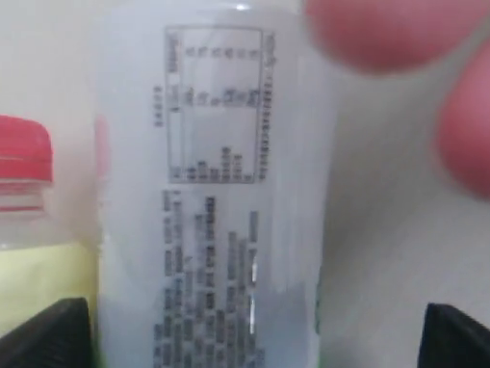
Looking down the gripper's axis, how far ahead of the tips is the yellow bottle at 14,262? 1.0 cm
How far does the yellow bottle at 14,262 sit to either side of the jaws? 6.4 cm to the left
